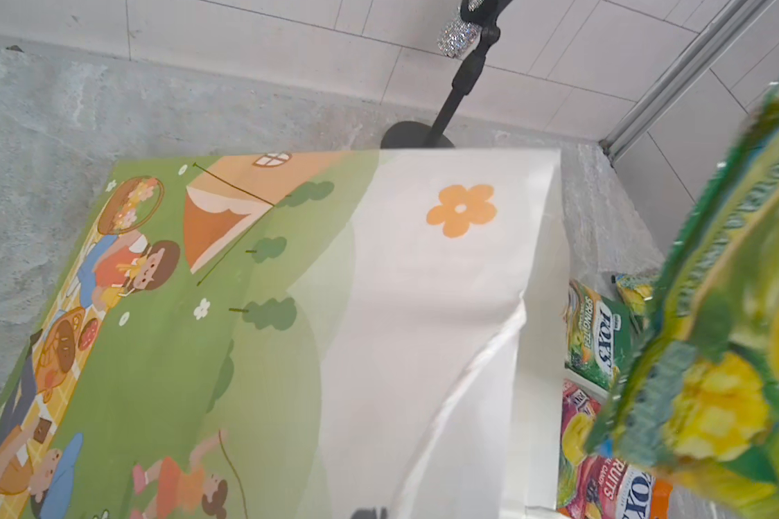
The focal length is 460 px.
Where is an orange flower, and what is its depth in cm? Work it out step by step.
Location: (467, 208)
Edge pixels: (428, 211), (496, 210)
Apparent size = √((496 - 428)² + (211 - 210)²) = 68 px
Real size ≈ 2.1 cm
Distance from the camera = focal length · real size / apparent size = 460 · 2.1 / 68 = 14.2 cm
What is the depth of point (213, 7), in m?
0.532
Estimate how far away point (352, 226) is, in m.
0.163
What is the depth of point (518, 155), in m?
0.147
